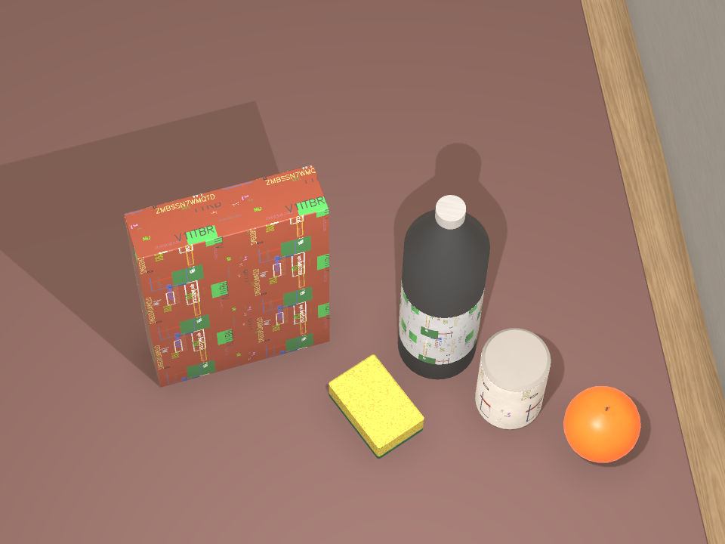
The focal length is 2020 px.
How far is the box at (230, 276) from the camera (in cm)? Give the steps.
Real span ≈ 19.8 cm
Opposite edges: (141, 300), (328, 252)
Span in pixels = sqrt((328 - 141)^2 + (300 - 252)^2) = 193 px
Depth = focal length * real span / span in pixels = 2020 * 19.8 / 193 = 207.2 cm
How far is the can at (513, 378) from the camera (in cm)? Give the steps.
Real span ≈ 7.2 cm
Opposite edges: (478, 373), (546, 384)
Span in pixels = sqrt((546 - 478)^2 + (384 - 373)^2) = 69 px
Depth = focal length * real span / span in pixels = 2020 * 7.2 / 69 = 210.8 cm
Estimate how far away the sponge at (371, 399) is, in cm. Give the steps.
Real span ≈ 10.0 cm
Opposite edges: (348, 369), (404, 442)
Span in pixels = sqrt((404 - 348)^2 + (442 - 369)^2) = 92 px
Depth = focal length * real span / span in pixels = 2020 * 10.0 / 92 = 219.6 cm
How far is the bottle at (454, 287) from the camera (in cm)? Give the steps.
Real span ≈ 8.6 cm
Opposite edges: (401, 284), (484, 289)
Span in pixels = sqrt((484 - 401)^2 + (289 - 284)^2) = 83 px
Depth = focal length * real span / span in pixels = 2020 * 8.6 / 83 = 209.3 cm
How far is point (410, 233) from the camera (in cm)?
205.4
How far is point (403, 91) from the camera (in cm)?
241.9
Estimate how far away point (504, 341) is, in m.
2.146
